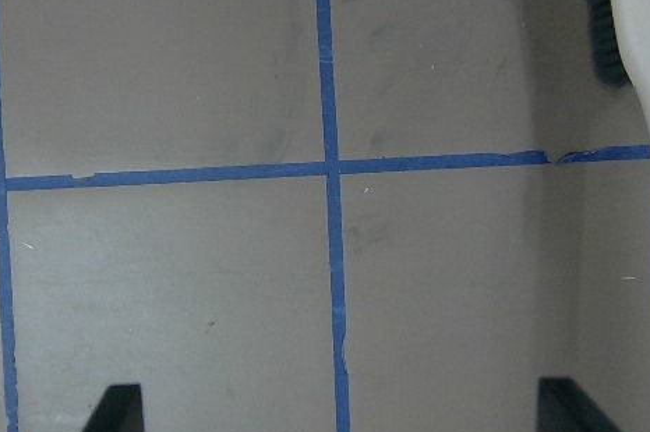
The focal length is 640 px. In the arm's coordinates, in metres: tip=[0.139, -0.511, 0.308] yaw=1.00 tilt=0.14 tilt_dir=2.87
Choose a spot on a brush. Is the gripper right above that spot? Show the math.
Brush: at (635, 21)
Spot straight below the gripper: (325, 257)
Gap right in the image ~ 0.198 m
Gap up in the image ~ 0.152 m
Image right, in the arm's axes = (cos(yaw), sin(yaw)) = (cos(1.00), sin(1.00)) = (0.540, 0.841)
Image up, in the arm's axes = (-sin(yaw), cos(yaw)) = (-0.841, 0.540)
Move = gap right * image right + gap up * image up = 0.198 * (0.540, 0.841) + 0.152 * (-0.841, 0.540) = (-0.021, 0.249) m
New position = tip + move = (0.139, -0.511) + (-0.021, 0.249) = (0.118, -0.262) m
Length of the move = sqrt((-0.021)**2 + 0.249**2) = 0.250 m
Lined up (within 0.02 m)? 0.250 >= 0.02, so no
